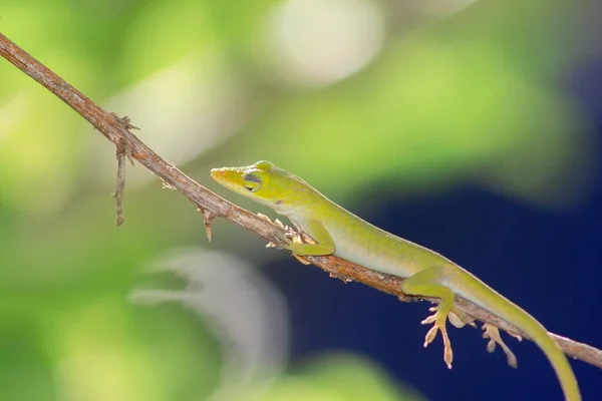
Roughly how far is the small twig at (121, 178) from the surface at (116, 342) in the actual scene (centimeters)? No need to be exact.
Approx. 9 cm
Estimate depth: the small twig at (121, 178). (in centimeters) No need to be exact.
Approx. 18 cm
Report the depth value at the surface at (408, 160). (in centimeters) No need to be exact.
Approx. 26 cm
What's the camera's distance to the surface at (337, 267) (centimeters)? No need to be exact.
Approx. 21 cm
In this picture, how far from the camera is the surface at (108, 294) (centimeters)? No need to be exact.
Approx. 27 cm
what is distance of the surface at (116, 342) to the camera
(in centimeters) No need to be exact.
Approx. 26 cm
